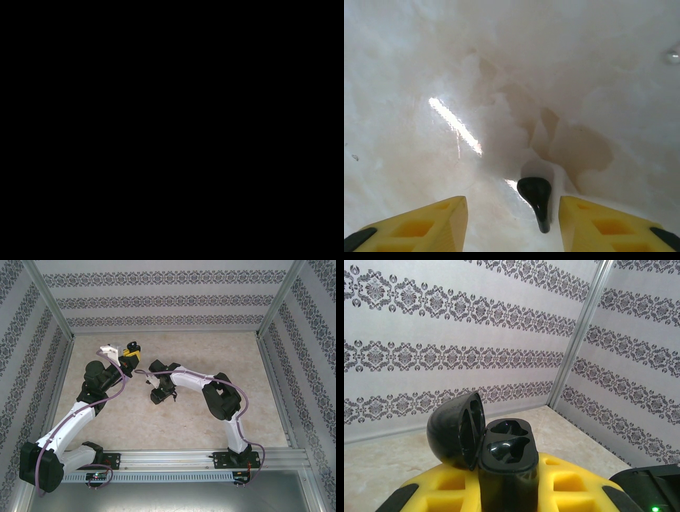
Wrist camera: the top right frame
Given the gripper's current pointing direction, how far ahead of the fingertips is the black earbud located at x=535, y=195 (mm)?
5 mm
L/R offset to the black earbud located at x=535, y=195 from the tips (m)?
Right: 0.01 m
